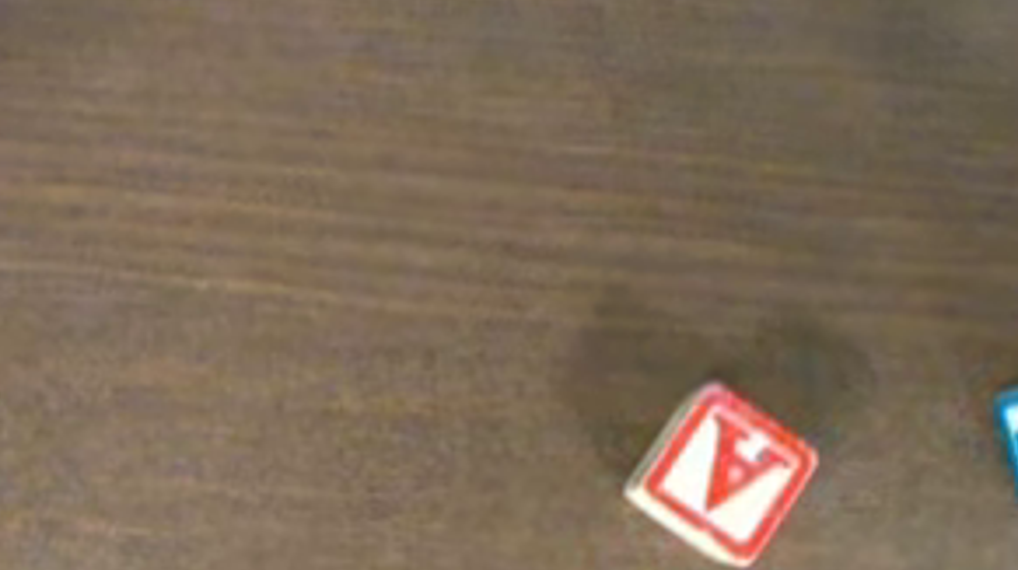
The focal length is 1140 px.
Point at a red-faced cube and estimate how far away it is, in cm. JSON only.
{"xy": [718, 477], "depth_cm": 25.0}
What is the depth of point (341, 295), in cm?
28.0
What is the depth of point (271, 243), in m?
0.280
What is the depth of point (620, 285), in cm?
28.5
